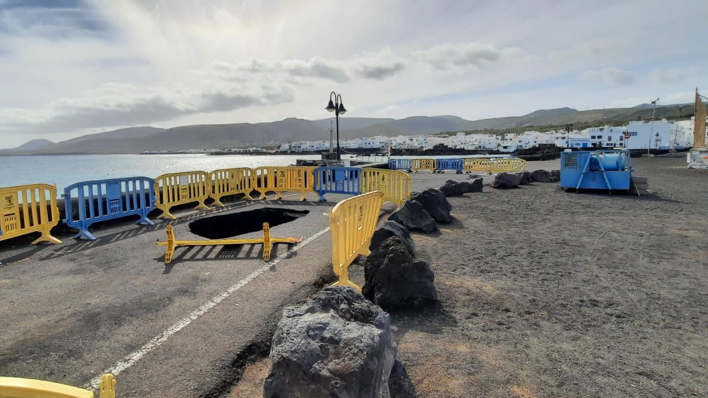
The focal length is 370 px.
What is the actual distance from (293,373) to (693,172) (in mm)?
33561

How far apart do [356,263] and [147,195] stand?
6.53 meters

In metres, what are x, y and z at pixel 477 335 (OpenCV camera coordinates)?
(1.15, 1.29, 3.62)

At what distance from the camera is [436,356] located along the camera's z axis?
10.5 feet

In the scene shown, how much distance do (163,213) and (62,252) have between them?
319 cm

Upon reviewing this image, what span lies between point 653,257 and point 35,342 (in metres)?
8.49

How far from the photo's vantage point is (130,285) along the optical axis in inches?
183

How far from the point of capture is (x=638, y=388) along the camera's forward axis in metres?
2.91

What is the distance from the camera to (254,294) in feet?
14.4

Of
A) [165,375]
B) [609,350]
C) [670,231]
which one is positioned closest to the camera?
[165,375]

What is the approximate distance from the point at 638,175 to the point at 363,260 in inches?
1004

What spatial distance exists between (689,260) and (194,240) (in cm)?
830

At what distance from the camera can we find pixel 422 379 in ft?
9.39

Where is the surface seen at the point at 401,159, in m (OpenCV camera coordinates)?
(4.39, -3.78, 35.58)

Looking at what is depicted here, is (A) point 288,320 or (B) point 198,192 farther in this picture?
(B) point 198,192

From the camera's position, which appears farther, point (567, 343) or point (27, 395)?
point (567, 343)

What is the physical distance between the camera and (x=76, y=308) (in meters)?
3.95

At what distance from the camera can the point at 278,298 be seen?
430 cm

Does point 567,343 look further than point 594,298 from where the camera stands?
No

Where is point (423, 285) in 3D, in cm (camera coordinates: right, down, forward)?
(75, 95, 418)

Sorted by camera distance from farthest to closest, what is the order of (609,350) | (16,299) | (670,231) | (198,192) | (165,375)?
(198,192) > (670,231) > (16,299) > (609,350) > (165,375)

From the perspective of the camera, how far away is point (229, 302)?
13.6 feet

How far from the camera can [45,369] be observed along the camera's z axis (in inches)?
110
